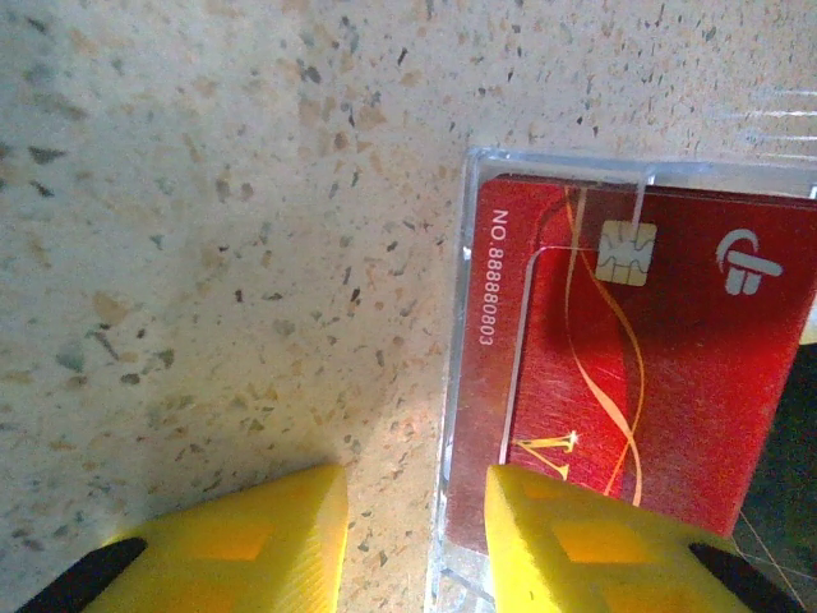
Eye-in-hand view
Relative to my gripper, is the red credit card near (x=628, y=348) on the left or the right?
right

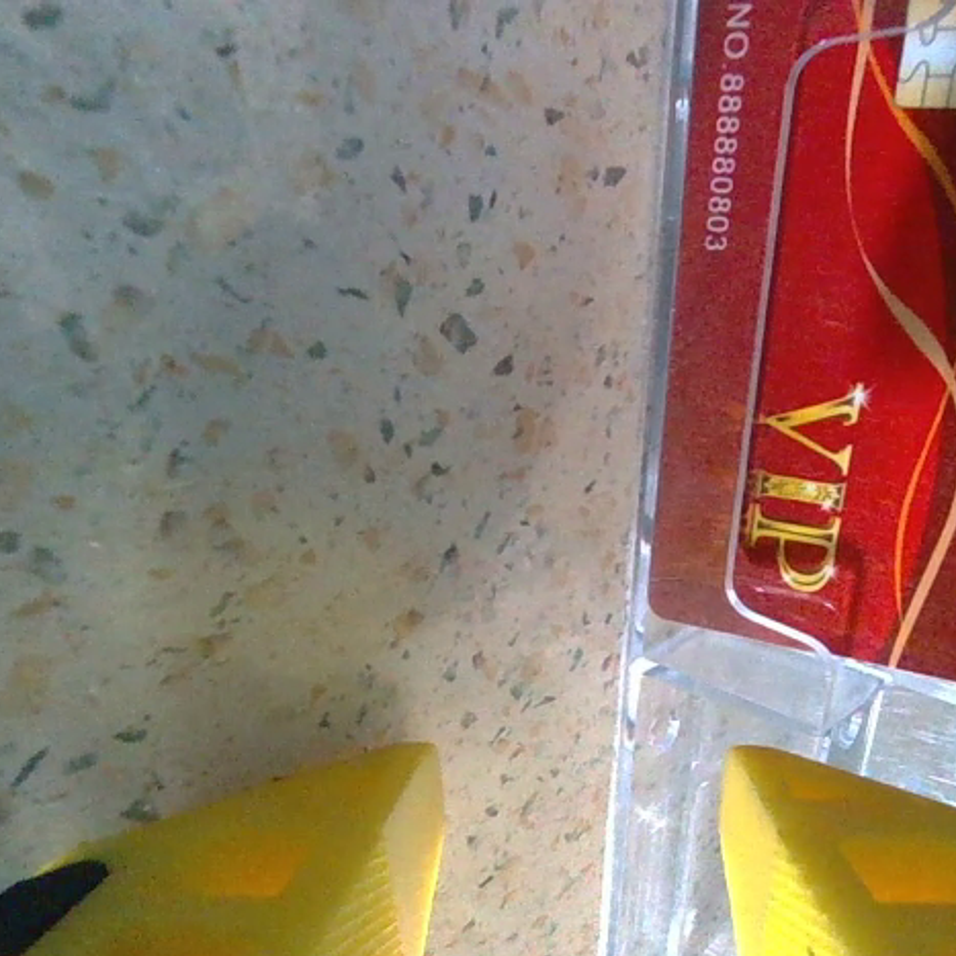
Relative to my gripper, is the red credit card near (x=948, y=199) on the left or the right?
right

